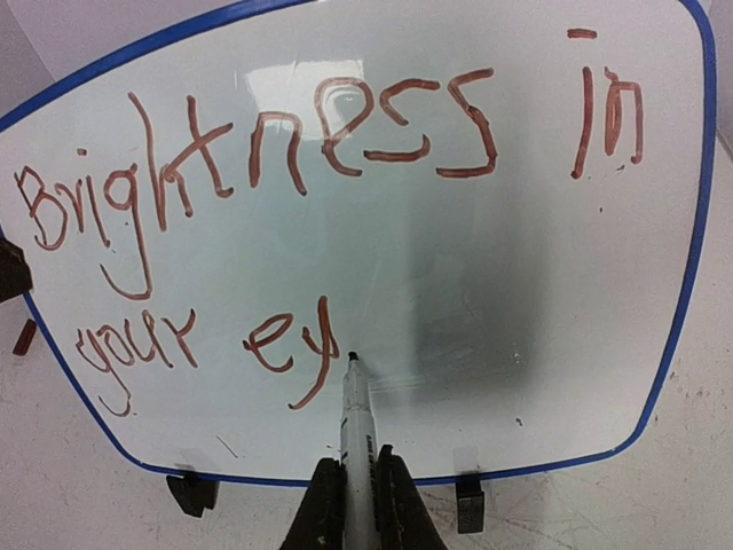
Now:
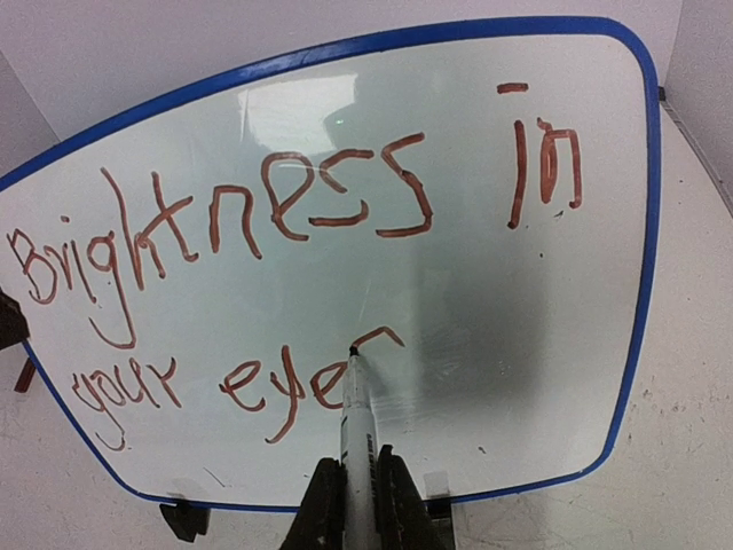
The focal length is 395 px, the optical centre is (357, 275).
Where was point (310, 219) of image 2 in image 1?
[366, 152]
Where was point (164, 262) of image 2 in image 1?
[192, 199]
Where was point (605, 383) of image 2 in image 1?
[647, 354]
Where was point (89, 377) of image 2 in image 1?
[96, 333]
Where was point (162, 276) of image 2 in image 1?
[188, 215]
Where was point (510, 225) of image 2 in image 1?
[573, 174]
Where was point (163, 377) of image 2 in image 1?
[179, 332]
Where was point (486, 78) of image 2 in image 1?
[557, 20]
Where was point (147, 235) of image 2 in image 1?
[175, 167]
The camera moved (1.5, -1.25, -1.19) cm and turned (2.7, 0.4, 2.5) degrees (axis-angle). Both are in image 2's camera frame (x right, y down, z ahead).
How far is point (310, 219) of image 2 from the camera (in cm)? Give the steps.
In image 1: (366, 152)
Lens distortion: small
With the camera's turn undone = (366, 152) rotated by (-2.7, -0.4, -2.5) degrees = (358, 172)
Shift in x = 358 − 310 = 48 px
Pixels from centre = 358 − 357 = 1 px
Depth = (focal length × move right − pixels from centre × move ahead) ÷ shift = (395 × 1.5 − 1 × (-1.19)) ÷ 48 = (592.5 − (-1.19)) ÷ 48 = 593.69 ÷ 48 = 12.4 cm
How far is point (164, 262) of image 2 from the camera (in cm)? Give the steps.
In image 1: (192, 199)
Lens distortion: too large to triangulate
Estimated depth ≈ 13.5 cm
